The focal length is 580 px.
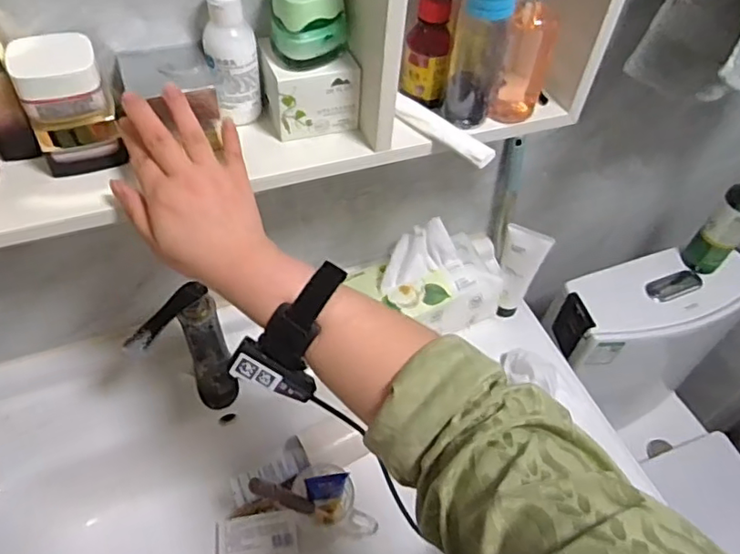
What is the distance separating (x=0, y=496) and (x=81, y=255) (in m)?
0.288

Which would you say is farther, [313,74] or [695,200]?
[695,200]

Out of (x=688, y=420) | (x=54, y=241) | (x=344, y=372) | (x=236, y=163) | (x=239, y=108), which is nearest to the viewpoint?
(x=344, y=372)

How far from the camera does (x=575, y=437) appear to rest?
0.367m

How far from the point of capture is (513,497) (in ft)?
1.039

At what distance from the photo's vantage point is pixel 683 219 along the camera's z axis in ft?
3.418

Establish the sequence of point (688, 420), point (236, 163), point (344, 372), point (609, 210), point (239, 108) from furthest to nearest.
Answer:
point (688, 420) > point (609, 210) > point (239, 108) > point (236, 163) > point (344, 372)

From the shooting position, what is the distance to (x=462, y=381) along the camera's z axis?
0.395 metres

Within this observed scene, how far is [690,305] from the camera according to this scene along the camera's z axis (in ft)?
3.168

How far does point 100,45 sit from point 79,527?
1.865ft

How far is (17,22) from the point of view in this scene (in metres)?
0.444

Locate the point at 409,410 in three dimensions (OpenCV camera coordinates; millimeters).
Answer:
(27, 91, 391)

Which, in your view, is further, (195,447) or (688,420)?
(688,420)

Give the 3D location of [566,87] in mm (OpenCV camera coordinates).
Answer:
(201, -195, 591)

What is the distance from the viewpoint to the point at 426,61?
54.4cm

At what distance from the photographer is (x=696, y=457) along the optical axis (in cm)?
117.0

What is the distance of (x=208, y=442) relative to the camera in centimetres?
79.7

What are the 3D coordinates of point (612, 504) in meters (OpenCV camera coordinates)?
(0.124, 0.116, 0.293)

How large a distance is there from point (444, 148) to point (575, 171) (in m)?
0.450

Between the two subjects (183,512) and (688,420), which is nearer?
(183,512)

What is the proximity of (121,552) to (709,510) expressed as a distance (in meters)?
1.075

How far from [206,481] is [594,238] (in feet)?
2.443

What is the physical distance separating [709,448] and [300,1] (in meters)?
1.169
